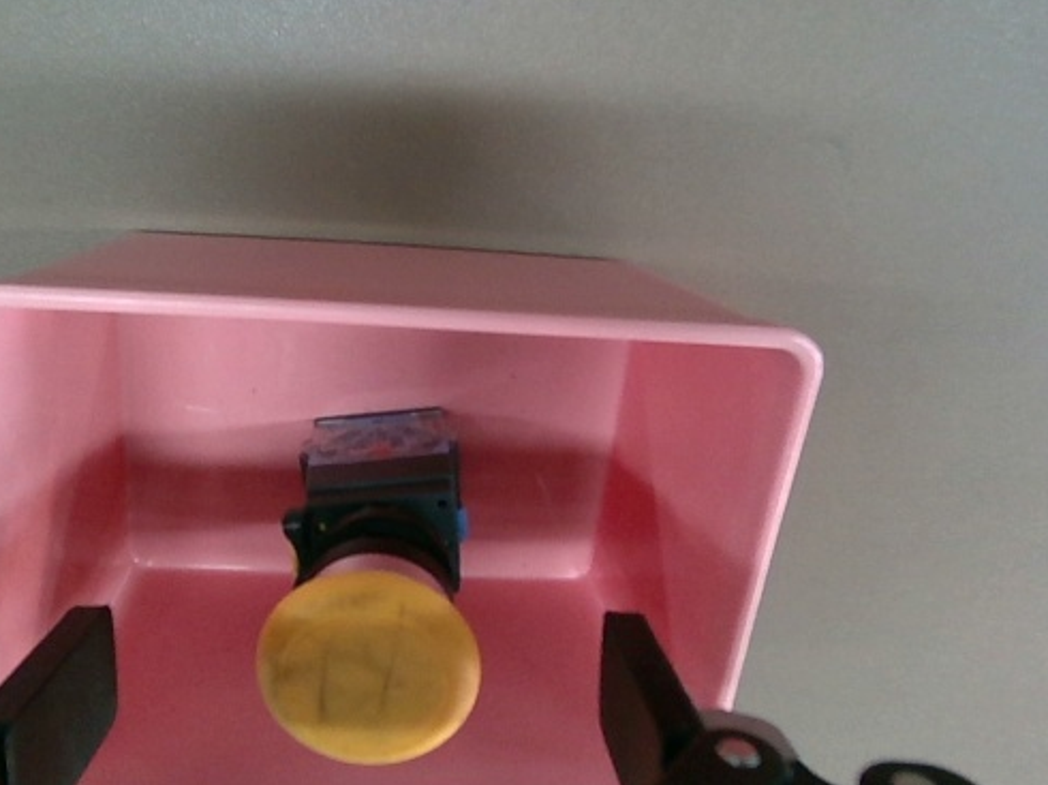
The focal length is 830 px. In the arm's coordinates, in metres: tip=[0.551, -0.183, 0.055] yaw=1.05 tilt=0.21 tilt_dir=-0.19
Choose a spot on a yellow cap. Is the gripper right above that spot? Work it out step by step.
Yellow cap: at (368, 664)
Going straight down, the gripper lands at: (365, 631)
Gap right in the image: about 0.001 m
Gap up in the image: about 0.012 m (as if seen from straight overhead; perspective puts the point's pixel below the landing spot)
Image right, in the arm's axes = (cos(yaw), sin(yaw)) = (cos(1.05), sin(1.05)) = (0.498, 0.867)
Image up, in the arm's axes = (-sin(yaw), cos(yaw)) = (-0.867, 0.498)
Move = gap right * image right + gap up * image up = 0.001 * (0.498, 0.867) + 0.012 * (-0.867, 0.498) = (-0.010, 0.007) m
Goal = tip + move = (0.551, -0.183) + (-0.010, 0.007) = (0.541, -0.176) m
Distance to move = sqrt((-0.010)^2 + 0.007^2) = 0.012 m
Lined up (within 0.02 m)? 0.012 < 0.02, so yes
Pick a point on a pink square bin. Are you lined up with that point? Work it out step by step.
Pink square bin: at (131, 390)
Going straight down, the gripper lands at: (365, 631)
Gap right in the image: about -0.055 m
Gap up in the image: about 0.030 m
Image right, in the arm's axes = (cos(yaw), sin(yaw)) = (cos(1.05), sin(1.05)) = (0.498, 0.867)
Image up, in the arm's axes = (-sin(yaw), cos(yaw)) = (-0.867, 0.498)
Move = gap right * image right + gap up * image up = -0.055 * (0.498, 0.867) + 0.030 * (-0.867, 0.498) = (-0.053, -0.033) m
Goal = tip + move = (0.551, -0.183) + (-0.053, -0.033) = (0.498, -0.216) m
Distance to move = sqrt((-0.053)^2 + (-0.033)^2) = 0.062 m
Lined up (within 0.02 m)? 0.062 >= 0.02, so no
